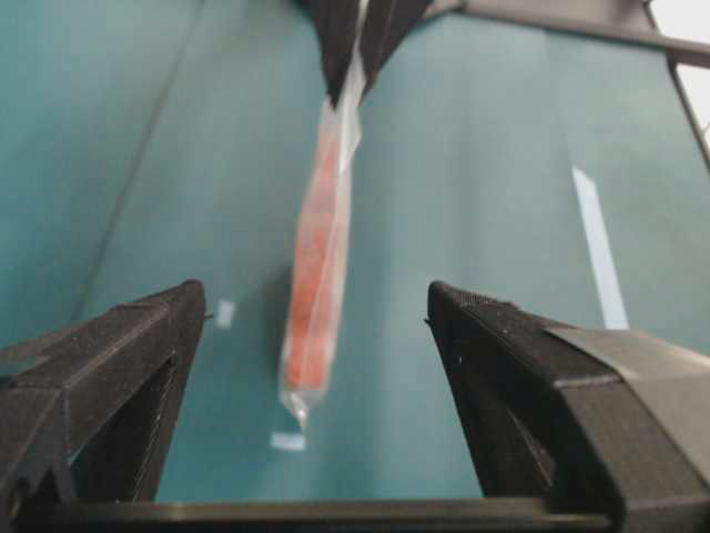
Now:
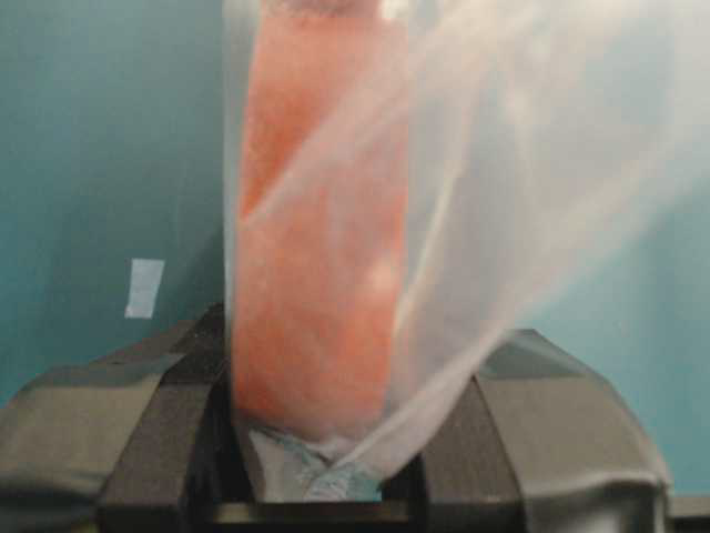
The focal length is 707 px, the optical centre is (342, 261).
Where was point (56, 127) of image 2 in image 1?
[188, 241]
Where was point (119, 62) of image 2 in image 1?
[217, 215]
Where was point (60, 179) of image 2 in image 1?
[191, 263]
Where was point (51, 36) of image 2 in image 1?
[185, 200]
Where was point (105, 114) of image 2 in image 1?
[211, 238]
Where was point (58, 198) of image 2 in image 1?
[190, 271]
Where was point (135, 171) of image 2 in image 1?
[225, 263]
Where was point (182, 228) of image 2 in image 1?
[245, 289]
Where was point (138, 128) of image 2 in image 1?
[226, 245]
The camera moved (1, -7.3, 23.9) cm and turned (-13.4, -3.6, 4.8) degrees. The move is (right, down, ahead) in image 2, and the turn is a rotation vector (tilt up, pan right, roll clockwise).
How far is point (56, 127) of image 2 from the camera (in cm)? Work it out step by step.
Match in image 1: (188, 241)
Lens distortion: small
Corrected for the turn = (188, 241) rotated by (13.4, 3.6, -4.8) degrees = (222, 84)
Shift in x = 222 − 56 = 166 px
Pixels from centre = 222 − 342 = -120 px
Depth = (focal length × move right − pixels from centre × move ahead) / shift = (707 × 1 − (-120) × 23.9) / 166 = (707 − (-2868)) / 166 = 3575 / 166 = 21.5 cm
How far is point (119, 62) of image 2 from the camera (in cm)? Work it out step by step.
Match in image 1: (217, 215)
Lens distortion: small
Corrected for the turn = (217, 215) rotated by (13.4, 3.6, -4.8) degrees = (248, 54)
Shift in x = 248 − 119 = 129 px
Pixels from centre = 248 − 342 = -94 px
Depth = (focal length × move right − pixels from centre × move ahead) / shift = (707 × 1 − (-94) × 23.9) / 129 = (707 − (-2246.6)) / 129 = 2953.6 / 129 = 22.9 cm
